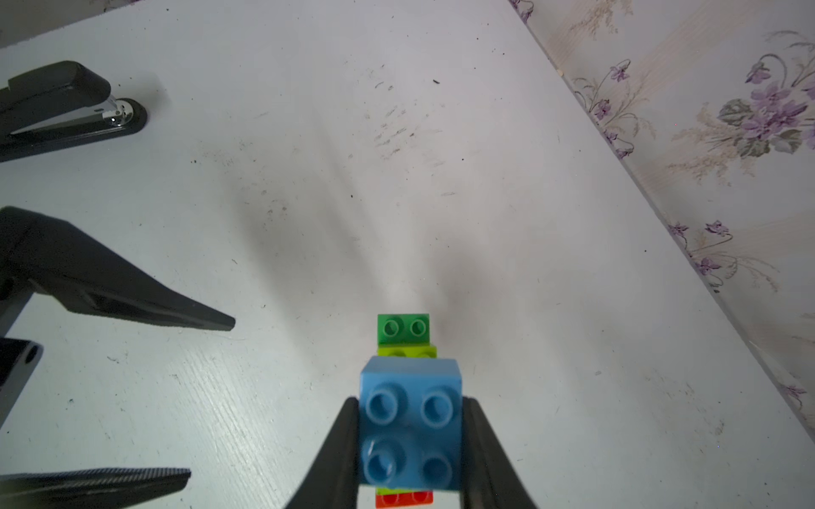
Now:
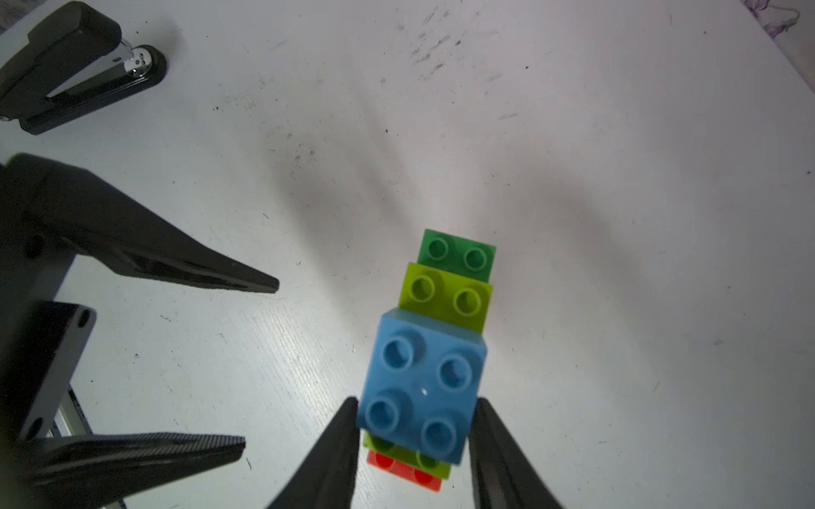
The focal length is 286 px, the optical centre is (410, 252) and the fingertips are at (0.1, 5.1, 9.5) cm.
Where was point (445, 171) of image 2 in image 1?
[400, 233]
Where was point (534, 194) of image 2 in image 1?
[468, 256]
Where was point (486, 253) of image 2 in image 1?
[424, 321]
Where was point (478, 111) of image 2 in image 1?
[426, 188]
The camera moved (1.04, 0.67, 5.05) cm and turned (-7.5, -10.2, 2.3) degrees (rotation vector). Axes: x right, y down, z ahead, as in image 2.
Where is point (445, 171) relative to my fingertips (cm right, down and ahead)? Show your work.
In image 1: (400, 233)
Lens distortion: small, but non-square pixels can throw off triangulation
Depth: about 26.3 cm
Right of the camera: about 3.2 cm
Down from the camera: about -6.9 cm
From the fingertips = (right, down, depth) - fingertips = (3.2, -6.9, 26.3) - (0.1, 5.1, 9.5) = (3.1, -12.0, 16.8) cm
Between the fingers? no
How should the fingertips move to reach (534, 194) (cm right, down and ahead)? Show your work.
In image 1: (468, 256)
Lens distortion: small, but non-square pixels can throw off triangulation
Depth: about 25.7 cm
Right of the camera: about 11.1 cm
Down from the camera: about -4.9 cm
From the fingertips = (right, down, depth) - fingertips = (11.1, -4.9, 25.7) - (0.1, 5.1, 9.5) = (11.0, -10.0, 16.2) cm
Between the fingers? no
